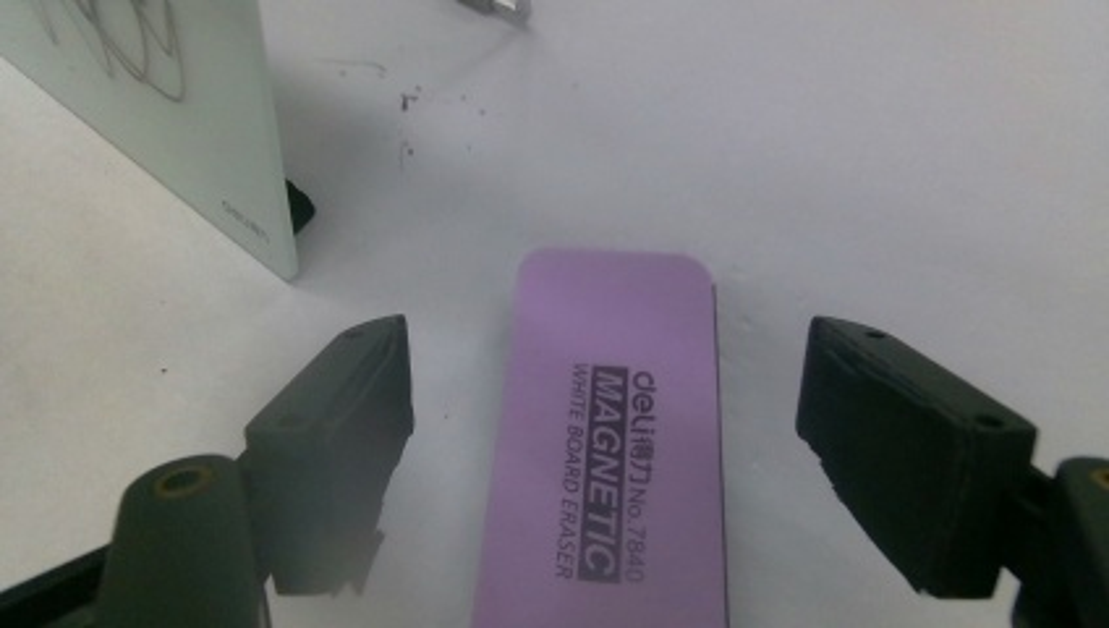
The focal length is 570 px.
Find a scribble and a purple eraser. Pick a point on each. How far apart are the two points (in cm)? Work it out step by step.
Scribble: pixel (105, 48), depth: about 16.8 cm
Purple eraser: pixel (602, 553), depth: about 11.6 cm
Difference in the image plane: about 19.2 cm
Depth difference = 16.8 - 11.6 = 5.2 cm
Straight-line distance = sqrt(difference in the image plane^2 + depth difference^2) = sqrt(19.2^2 + 5.2^2) = 19.9 cm
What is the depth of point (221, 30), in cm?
12.8
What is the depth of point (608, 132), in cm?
20.1
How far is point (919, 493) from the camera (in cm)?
7.2
